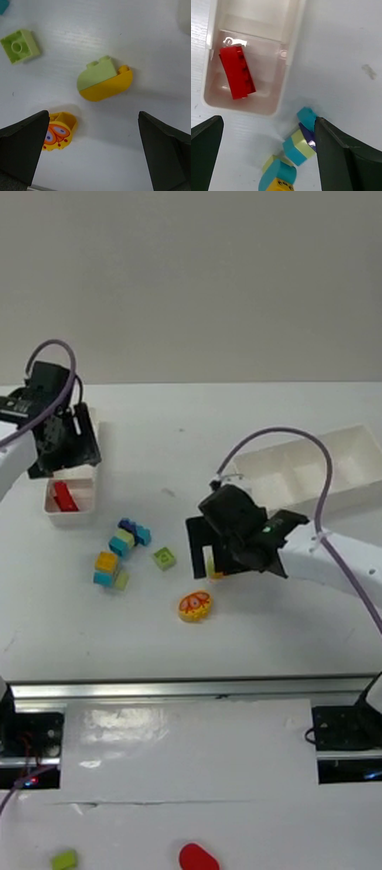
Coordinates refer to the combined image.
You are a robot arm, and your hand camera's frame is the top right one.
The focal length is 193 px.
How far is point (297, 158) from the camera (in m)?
0.287
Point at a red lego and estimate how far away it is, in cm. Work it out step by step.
Pixel: (237, 72)
Opposite edges: (229, 45), (245, 97)
Apparent size = √((245 − 229)² + (97 − 45)²) = 54 px
Real size ≈ 6.5 cm
Distance from the camera = focal length × real size / apparent size = 193 × 6.5 / 54 = 23.2 cm
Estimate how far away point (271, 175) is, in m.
0.293
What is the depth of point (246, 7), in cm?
25.7
